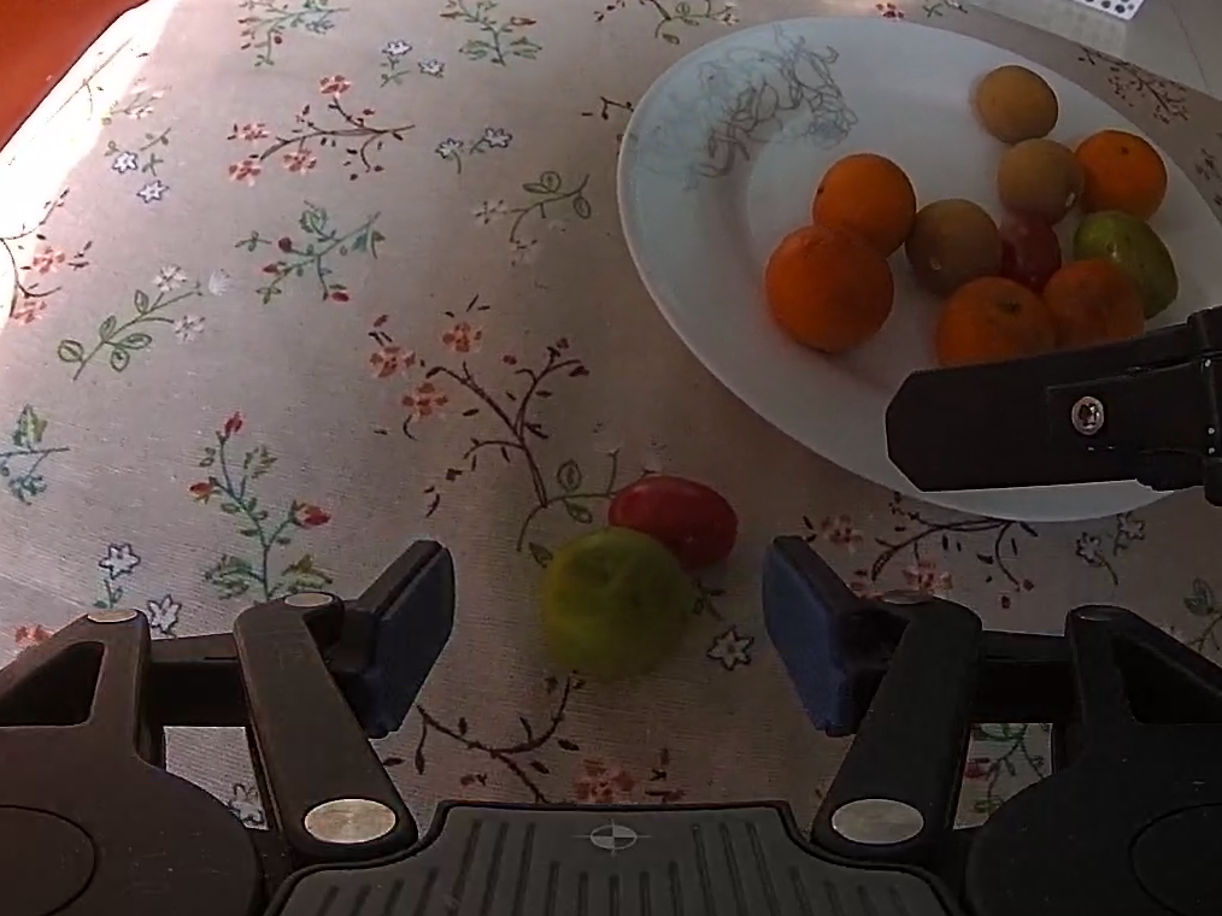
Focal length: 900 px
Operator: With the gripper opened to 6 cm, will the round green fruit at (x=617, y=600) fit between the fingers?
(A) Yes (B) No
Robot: A
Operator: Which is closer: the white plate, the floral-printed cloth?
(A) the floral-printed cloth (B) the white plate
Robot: A
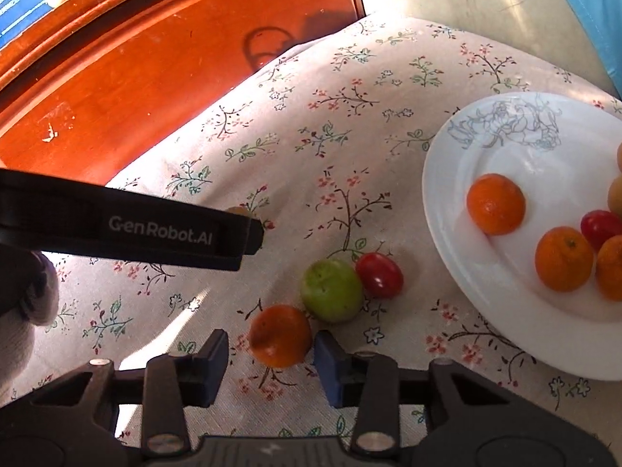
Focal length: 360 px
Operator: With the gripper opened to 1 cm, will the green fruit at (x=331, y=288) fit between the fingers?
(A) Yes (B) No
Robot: B
